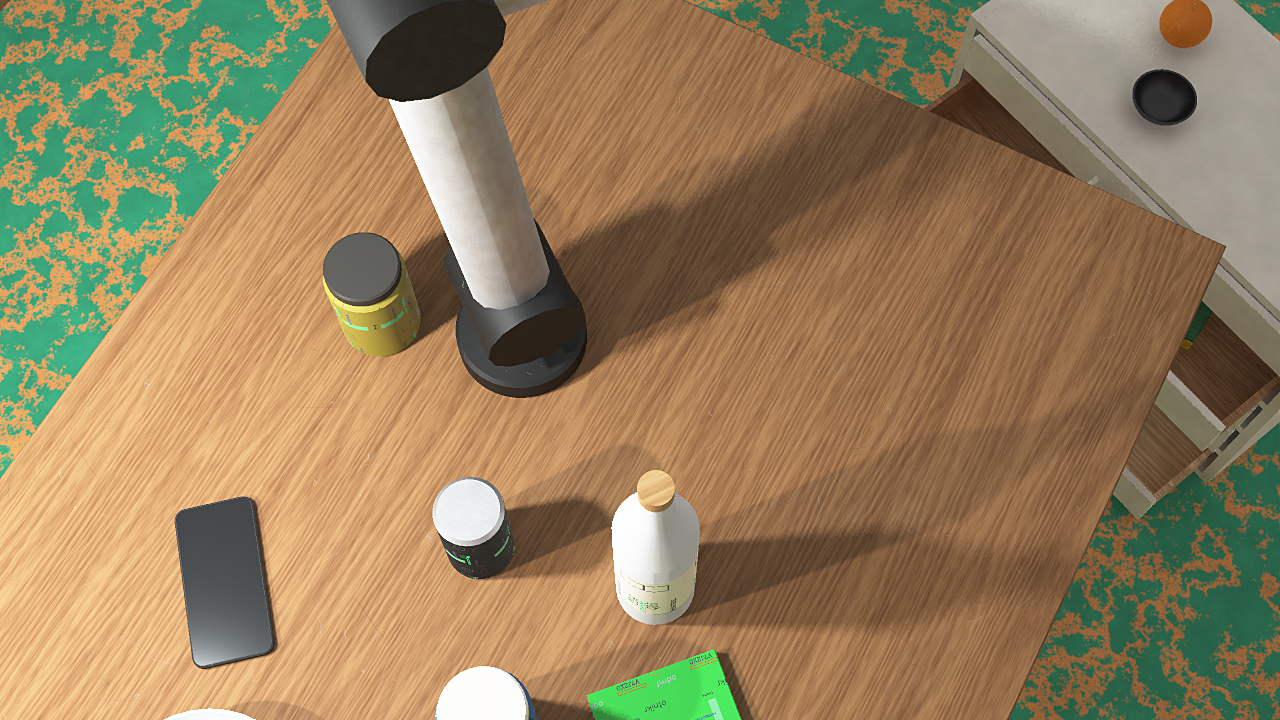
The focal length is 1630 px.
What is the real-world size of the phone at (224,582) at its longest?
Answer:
The real-world length of the phone at (224,582) comes to approximately 0.16 m.
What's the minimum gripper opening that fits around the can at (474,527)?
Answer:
The breadth of the can at (474,527) is about 0.06 m.
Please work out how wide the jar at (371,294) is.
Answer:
The width of the jar at (371,294) is 0.08 m.
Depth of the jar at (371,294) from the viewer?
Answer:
The jar at (371,294) appears at a camera distance of 1.55 m.
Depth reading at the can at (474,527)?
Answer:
In this image, the depth of the can at (474,527) is roughly 1.47 m.
